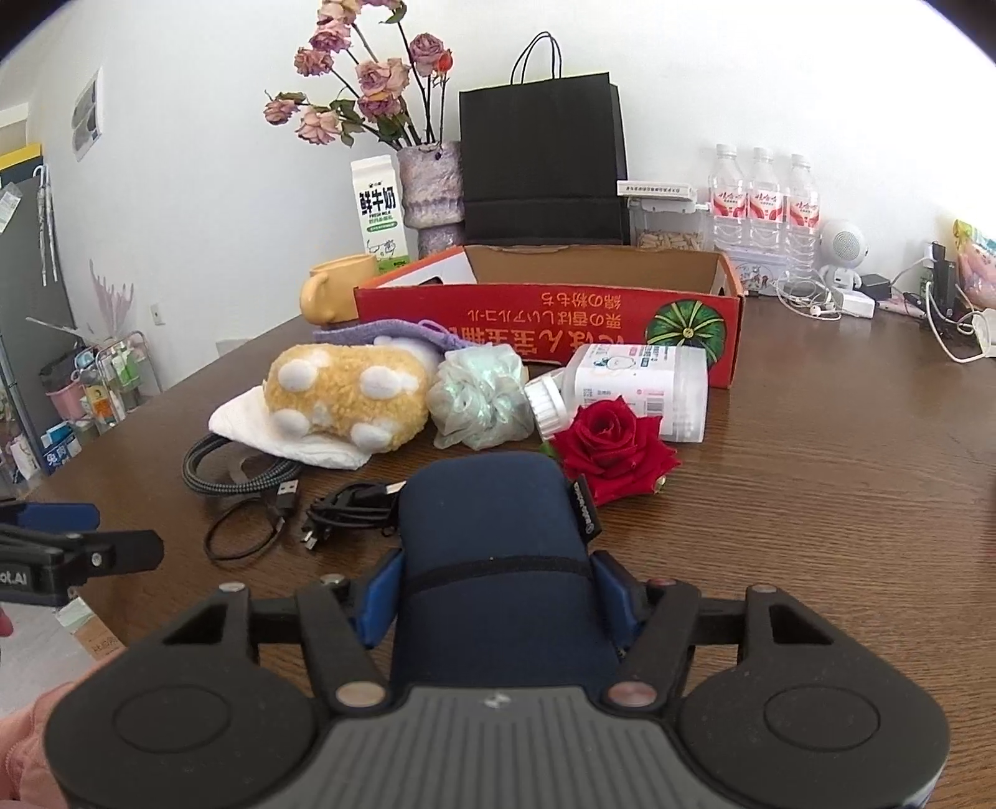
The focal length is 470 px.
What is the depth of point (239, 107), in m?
0.797
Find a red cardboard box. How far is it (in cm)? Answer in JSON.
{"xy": [548, 302], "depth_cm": 32.5}
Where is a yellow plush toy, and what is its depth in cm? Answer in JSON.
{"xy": [365, 394], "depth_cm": 24.7}
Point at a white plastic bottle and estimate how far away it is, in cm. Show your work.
Pixel: (662, 380)
Opposite edges: (525, 391), (707, 393)
Apparent span = sqrt((707 - 525)^2 + (393 - 391)^2) = 182 px
True span ≈ 9.8 cm
Depth = focal length * true span / apparent span = 470 * 9.8 / 182 = 25.3 cm
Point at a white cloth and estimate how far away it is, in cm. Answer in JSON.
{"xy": [243, 419], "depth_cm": 26.5}
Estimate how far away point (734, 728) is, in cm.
4.5
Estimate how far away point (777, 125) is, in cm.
49.7
